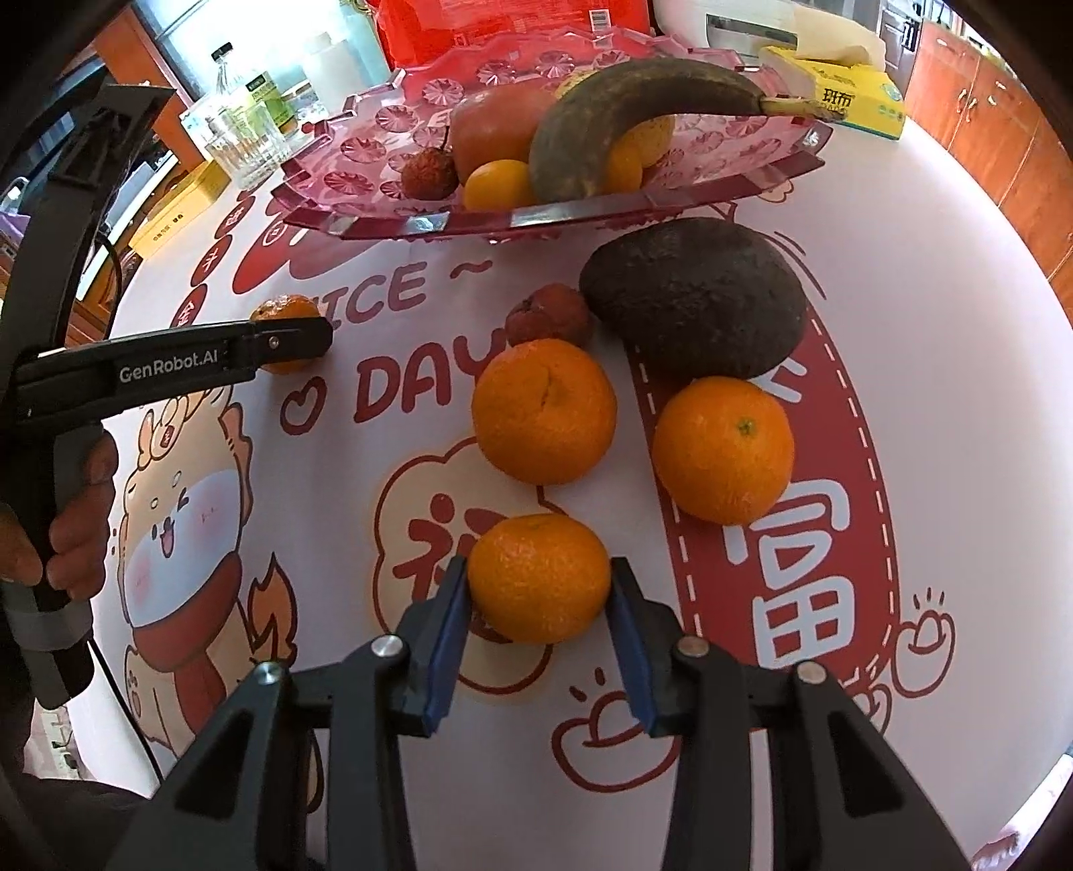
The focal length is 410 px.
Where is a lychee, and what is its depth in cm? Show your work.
Position in the image: (550, 314)
Endpoints: (508, 314), (591, 316)
Apparent size = sqrt((591 - 508)**2 + (316 - 314)**2) = 83 px
Physical size ~ 2.9 cm
Distance from the camera = focal length * physical size / apparent size = 410 * 2.9 / 83 = 14.3 cm
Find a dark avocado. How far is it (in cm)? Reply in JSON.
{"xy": [697, 298], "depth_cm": 10.6}
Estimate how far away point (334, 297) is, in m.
0.19
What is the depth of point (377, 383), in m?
0.17
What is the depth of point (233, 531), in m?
0.16
